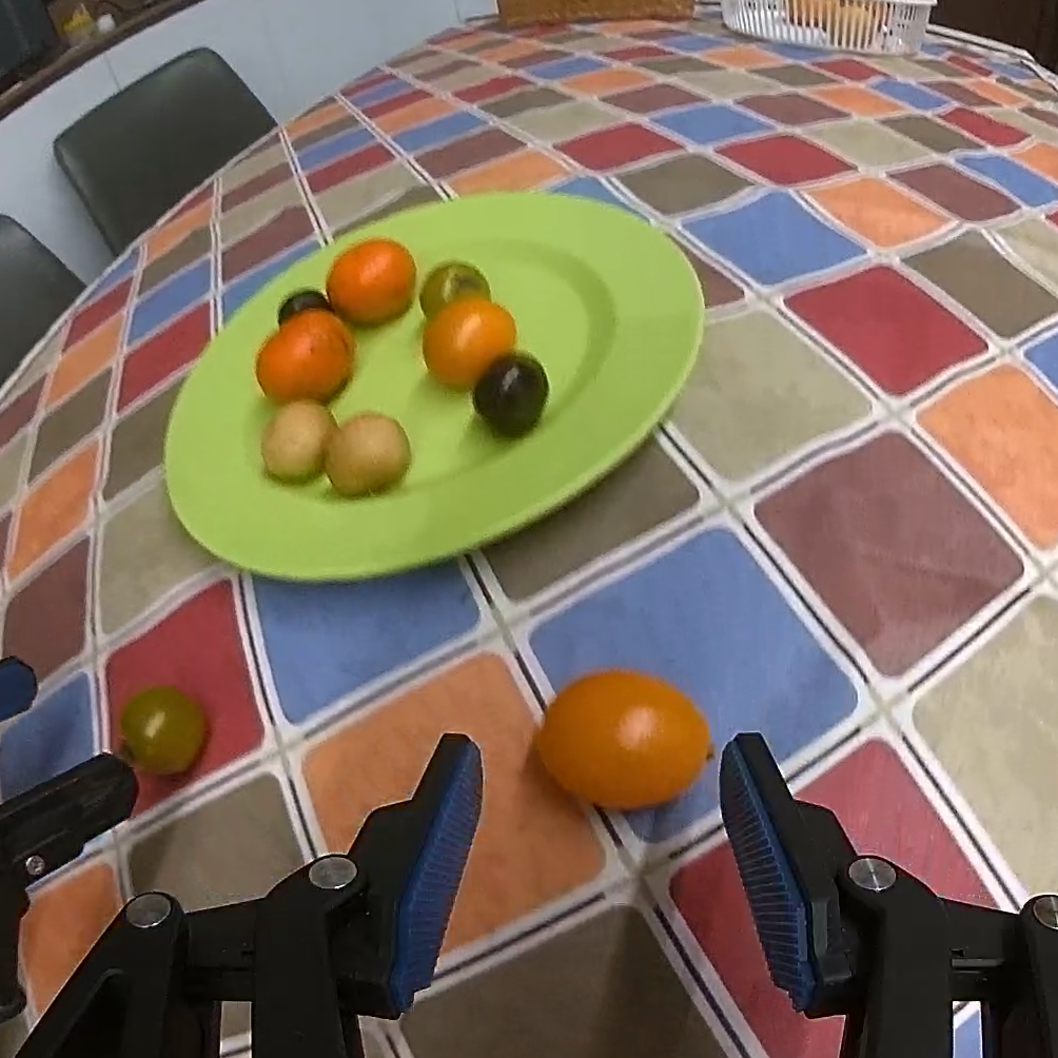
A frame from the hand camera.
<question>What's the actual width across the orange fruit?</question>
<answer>3.7 cm</answer>
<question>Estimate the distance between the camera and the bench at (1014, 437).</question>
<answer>19.6 cm</answer>
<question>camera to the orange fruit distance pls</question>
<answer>13.5 cm</answer>
